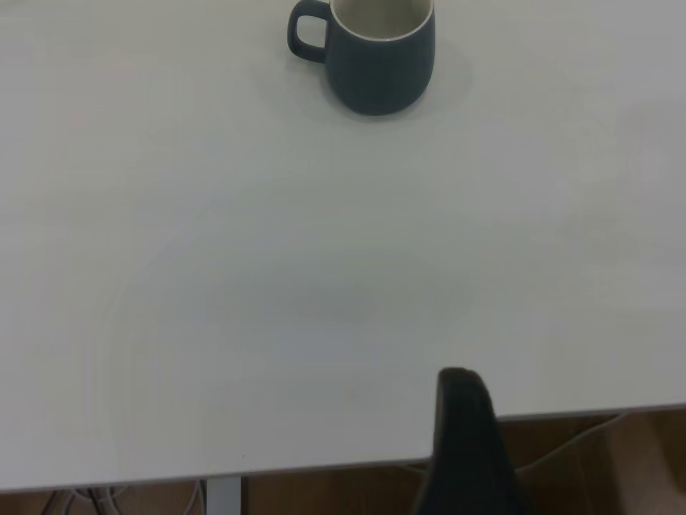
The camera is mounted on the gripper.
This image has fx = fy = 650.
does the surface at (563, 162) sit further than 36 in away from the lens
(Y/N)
N
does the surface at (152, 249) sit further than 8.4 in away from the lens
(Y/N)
Y
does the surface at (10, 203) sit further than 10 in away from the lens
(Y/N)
Y
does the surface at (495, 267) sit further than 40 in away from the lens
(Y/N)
N
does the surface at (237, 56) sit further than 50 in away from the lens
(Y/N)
N
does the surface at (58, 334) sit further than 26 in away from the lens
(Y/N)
N
